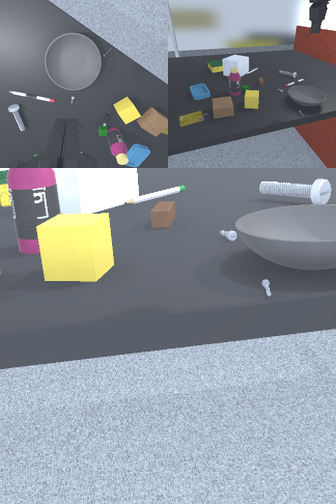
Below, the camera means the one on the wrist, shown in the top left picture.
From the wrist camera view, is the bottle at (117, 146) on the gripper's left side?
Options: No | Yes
No
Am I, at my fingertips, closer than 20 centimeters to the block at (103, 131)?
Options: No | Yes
No
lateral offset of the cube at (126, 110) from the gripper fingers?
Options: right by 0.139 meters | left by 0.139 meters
right by 0.139 meters
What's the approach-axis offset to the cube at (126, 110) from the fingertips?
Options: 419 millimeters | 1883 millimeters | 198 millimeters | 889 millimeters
198 millimeters
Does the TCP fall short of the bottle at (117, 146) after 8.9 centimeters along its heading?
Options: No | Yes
Yes
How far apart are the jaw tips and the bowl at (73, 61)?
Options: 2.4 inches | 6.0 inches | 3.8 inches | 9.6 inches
9.6 inches
